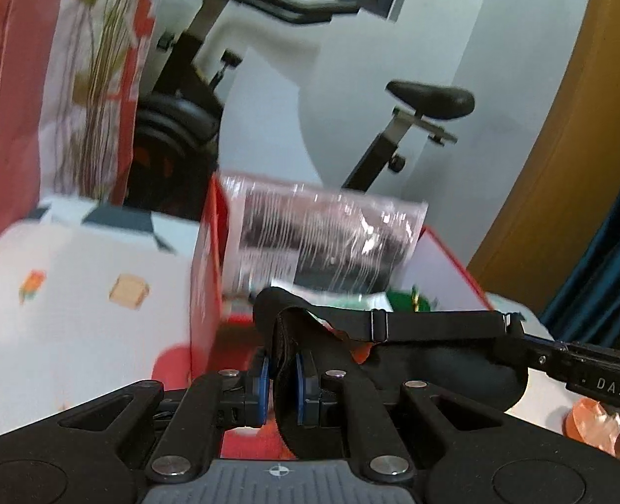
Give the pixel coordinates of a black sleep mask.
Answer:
[436, 371]

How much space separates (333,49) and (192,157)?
1.918 feet

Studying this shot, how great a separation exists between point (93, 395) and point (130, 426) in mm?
261

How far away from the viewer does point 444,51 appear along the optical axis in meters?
1.089

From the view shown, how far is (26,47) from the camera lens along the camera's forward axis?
0.280 metres

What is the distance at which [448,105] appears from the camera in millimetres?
849

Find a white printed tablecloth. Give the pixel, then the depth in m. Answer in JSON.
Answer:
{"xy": [40, 331], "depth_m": 0.286}

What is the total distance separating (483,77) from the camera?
97.6 centimetres

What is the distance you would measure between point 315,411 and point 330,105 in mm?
1194

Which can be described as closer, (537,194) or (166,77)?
(537,194)

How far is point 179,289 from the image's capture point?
0.416 metres

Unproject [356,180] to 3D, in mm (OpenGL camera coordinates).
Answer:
(132, 199, -1024)

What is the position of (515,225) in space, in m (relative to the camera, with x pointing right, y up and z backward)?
(0.480, 0.067, -0.765)

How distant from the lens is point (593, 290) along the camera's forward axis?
31.83 inches

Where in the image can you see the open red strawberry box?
(209, 290)

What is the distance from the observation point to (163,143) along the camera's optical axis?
0.889 metres

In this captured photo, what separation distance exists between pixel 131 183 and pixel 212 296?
824mm

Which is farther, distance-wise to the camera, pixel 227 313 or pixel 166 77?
pixel 166 77

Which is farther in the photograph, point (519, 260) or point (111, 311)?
point (519, 260)

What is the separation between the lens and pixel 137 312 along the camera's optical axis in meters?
0.362
